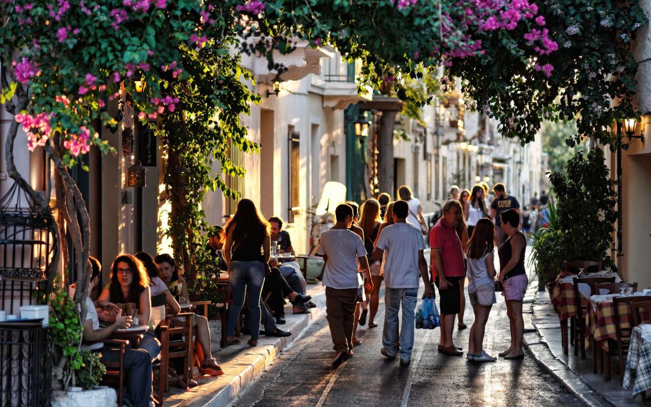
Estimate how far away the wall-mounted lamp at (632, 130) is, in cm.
1228.9
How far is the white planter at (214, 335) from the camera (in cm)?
1167.2
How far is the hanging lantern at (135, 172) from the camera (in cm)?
1204.7
